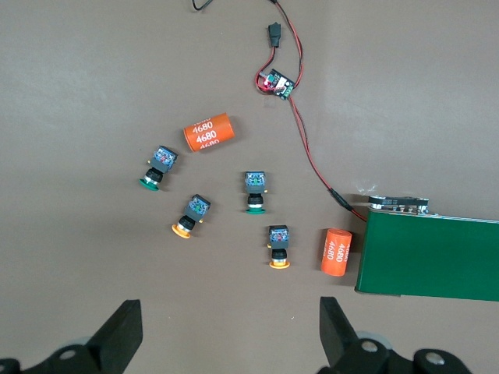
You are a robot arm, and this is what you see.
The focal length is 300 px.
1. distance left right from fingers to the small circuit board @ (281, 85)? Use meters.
Measured sideways from the fingers, the position of the small circuit board @ (281, 85) is 0.062 meters to the right.
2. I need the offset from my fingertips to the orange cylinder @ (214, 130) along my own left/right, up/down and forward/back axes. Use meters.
In gripper coordinates, the offset from the fingertips to the orange cylinder @ (214, 130) is 0.055 meters to the left, 0.133 meters up and 0.361 meters forward.
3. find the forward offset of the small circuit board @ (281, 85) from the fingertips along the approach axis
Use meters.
Along where the gripper points, the separation between its tips and the small circuit board @ (281, 85) is 0.390 meters.
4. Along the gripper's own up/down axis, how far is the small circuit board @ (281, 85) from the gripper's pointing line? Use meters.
On the wrist cam picture, the small circuit board @ (281, 85) is away from where the fingers aim, vertically, by 0.215 meters up.
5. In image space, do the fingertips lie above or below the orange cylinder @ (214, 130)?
In the shot, the fingertips are below the orange cylinder @ (214, 130).
